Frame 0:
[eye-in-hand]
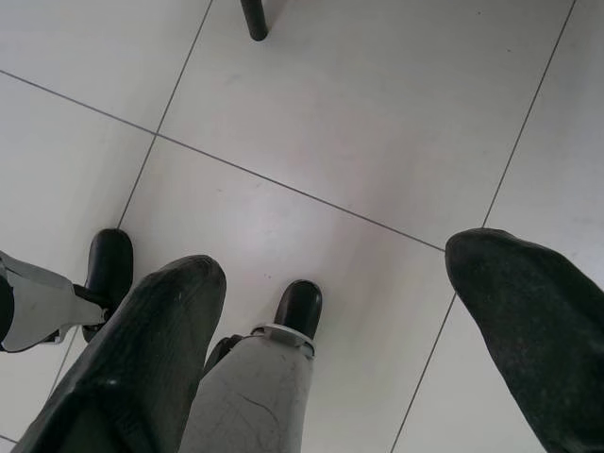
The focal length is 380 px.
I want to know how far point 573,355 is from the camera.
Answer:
around 0.061 meters
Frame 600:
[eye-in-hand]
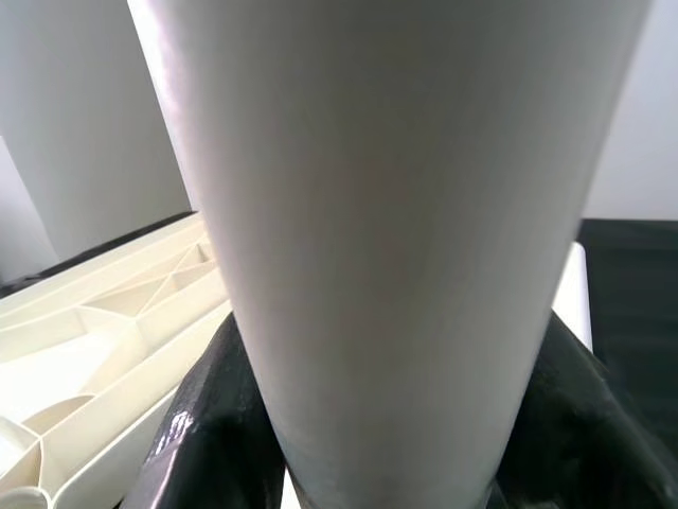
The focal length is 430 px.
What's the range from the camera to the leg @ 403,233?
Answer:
around 0.047 meters
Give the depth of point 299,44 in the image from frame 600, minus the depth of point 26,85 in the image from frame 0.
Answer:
-0.600 meters
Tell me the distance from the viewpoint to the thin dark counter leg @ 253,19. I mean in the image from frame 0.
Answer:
around 0.599 meters
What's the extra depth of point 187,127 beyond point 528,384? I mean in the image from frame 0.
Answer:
around 0.570 meters
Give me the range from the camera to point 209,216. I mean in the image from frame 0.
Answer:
around 0.634 meters
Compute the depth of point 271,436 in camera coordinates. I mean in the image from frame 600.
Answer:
around 0.063 meters
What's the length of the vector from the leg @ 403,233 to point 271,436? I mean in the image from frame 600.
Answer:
around 0.037 meters
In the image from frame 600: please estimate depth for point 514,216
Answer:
around 0.048 meters
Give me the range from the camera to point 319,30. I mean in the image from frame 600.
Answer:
around 0.038 meters
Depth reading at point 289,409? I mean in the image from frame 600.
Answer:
around 0.056 meters
